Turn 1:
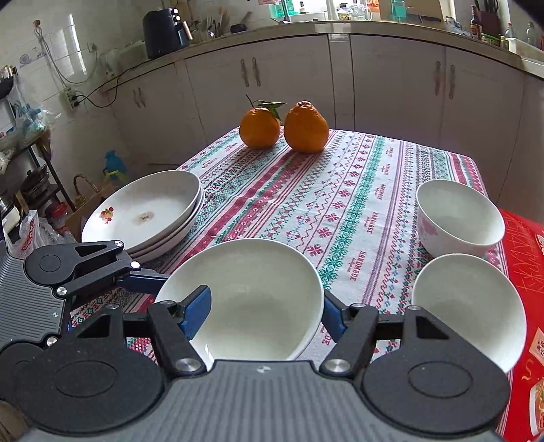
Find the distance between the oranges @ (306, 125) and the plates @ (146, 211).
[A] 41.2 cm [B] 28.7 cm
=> [B] 28.7 cm
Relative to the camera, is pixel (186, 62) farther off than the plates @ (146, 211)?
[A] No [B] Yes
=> [B] Yes
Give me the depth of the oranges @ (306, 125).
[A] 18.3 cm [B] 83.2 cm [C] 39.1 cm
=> [C] 39.1 cm
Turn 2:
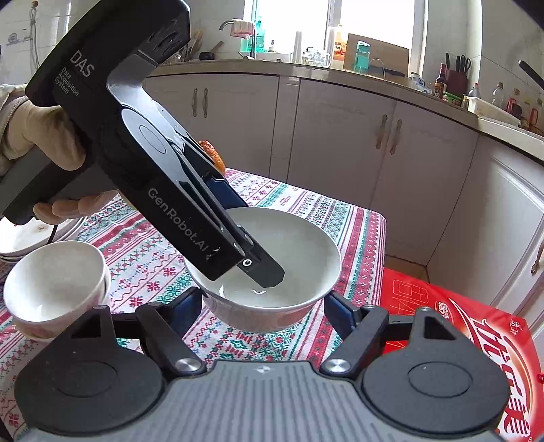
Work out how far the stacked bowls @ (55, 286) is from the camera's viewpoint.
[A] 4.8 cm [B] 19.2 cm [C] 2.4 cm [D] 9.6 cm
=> [B] 19.2 cm
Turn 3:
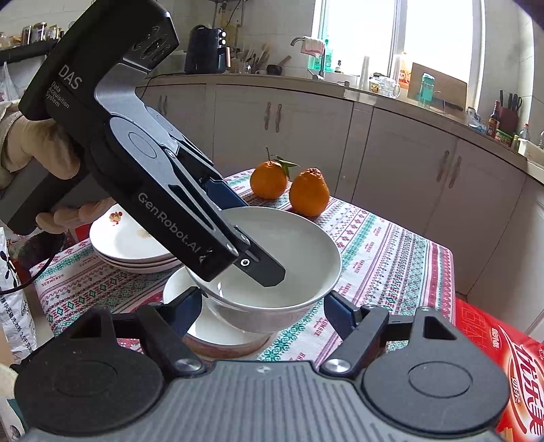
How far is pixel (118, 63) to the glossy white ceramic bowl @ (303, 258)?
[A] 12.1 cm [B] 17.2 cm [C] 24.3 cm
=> [B] 17.2 cm
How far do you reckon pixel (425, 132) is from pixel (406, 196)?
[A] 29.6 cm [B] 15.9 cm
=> [A] 29.6 cm
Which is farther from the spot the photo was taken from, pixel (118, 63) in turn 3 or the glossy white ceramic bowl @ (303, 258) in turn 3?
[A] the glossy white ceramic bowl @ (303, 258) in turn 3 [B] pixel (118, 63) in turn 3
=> [A] the glossy white ceramic bowl @ (303, 258) in turn 3
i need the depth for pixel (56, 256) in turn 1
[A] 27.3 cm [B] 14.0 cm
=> [B] 14.0 cm
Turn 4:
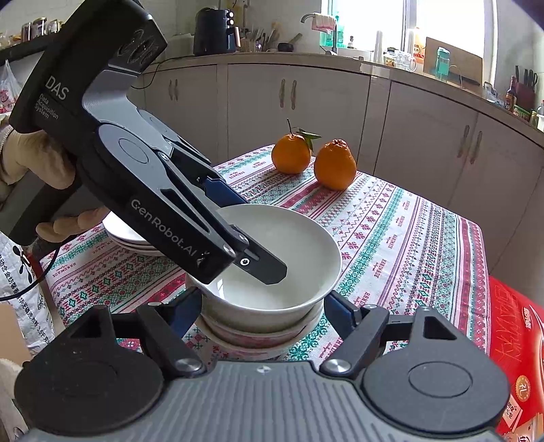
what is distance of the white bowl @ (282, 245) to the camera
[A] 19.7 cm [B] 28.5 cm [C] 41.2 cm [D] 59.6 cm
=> [A] 19.7 cm
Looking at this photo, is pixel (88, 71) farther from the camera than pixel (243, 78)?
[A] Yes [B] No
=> [B] No
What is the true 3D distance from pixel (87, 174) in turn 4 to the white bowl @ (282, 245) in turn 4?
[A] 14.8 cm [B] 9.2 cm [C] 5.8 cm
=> [A] 14.8 cm
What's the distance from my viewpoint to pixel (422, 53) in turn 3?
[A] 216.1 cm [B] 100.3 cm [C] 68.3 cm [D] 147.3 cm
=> [B] 100.3 cm
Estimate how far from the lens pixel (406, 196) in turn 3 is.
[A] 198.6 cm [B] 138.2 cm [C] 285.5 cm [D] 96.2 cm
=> [D] 96.2 cm
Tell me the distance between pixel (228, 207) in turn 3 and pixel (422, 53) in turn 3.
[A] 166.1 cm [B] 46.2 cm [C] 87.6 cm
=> [A] 166.1 cm
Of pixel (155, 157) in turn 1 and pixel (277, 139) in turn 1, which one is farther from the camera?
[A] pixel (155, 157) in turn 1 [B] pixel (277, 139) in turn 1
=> [A] pixel (155, 157) in turn 1
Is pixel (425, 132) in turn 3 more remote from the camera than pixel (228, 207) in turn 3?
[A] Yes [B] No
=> [A] Yes
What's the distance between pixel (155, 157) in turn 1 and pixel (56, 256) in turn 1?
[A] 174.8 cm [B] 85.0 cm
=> [A] 174.8 cm
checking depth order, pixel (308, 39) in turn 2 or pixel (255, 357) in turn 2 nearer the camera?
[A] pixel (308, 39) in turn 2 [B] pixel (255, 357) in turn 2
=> [B] pixel (255, 357) in turn 2
